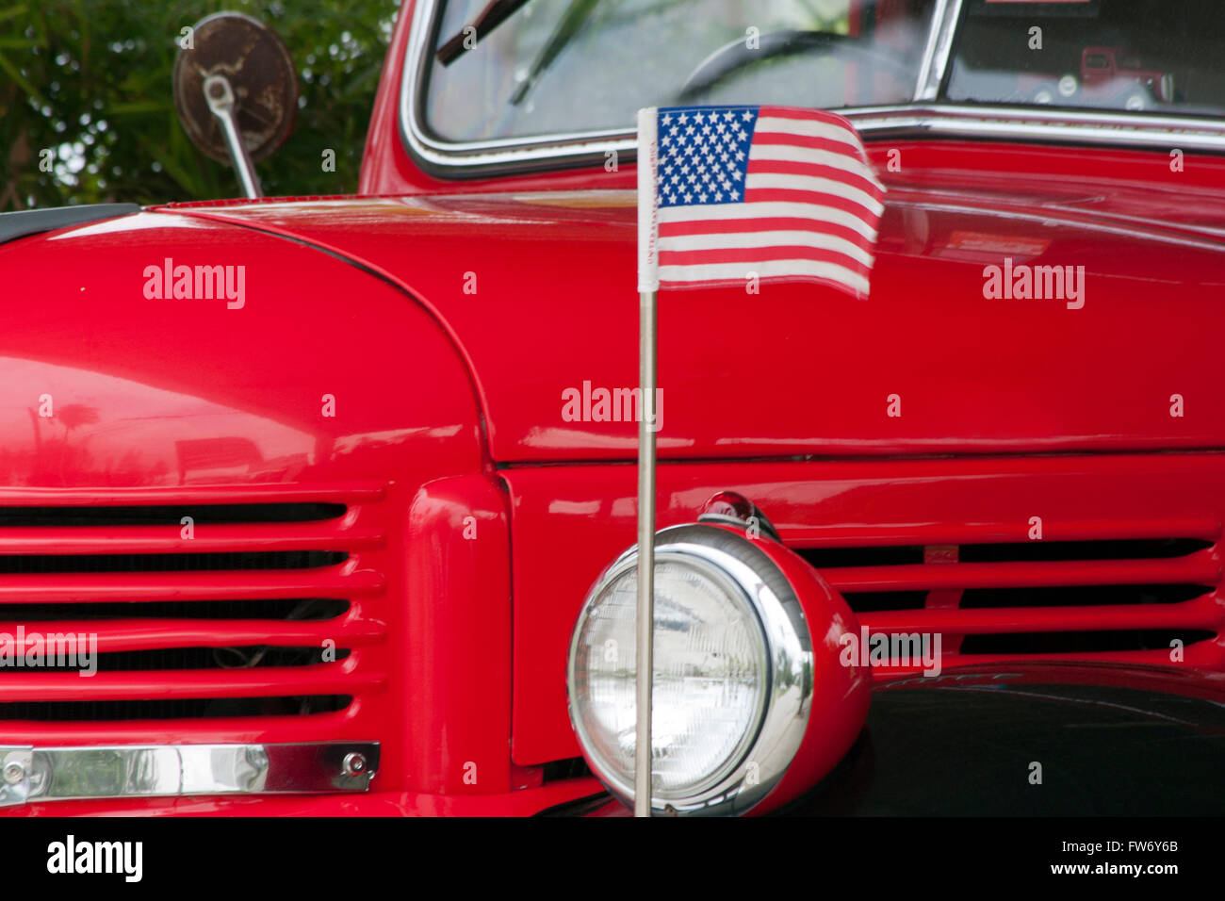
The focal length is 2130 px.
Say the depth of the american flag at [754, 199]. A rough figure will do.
around 143 centimeters
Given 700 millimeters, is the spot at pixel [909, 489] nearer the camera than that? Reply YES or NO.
NO
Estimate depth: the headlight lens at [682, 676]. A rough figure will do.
around 140 centimeters
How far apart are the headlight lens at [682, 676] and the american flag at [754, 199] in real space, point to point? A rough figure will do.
around 32 centimeters
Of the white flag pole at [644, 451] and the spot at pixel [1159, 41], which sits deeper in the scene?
the spot at pixel [1159, 41]
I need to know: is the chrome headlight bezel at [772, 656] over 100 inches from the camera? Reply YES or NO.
NO
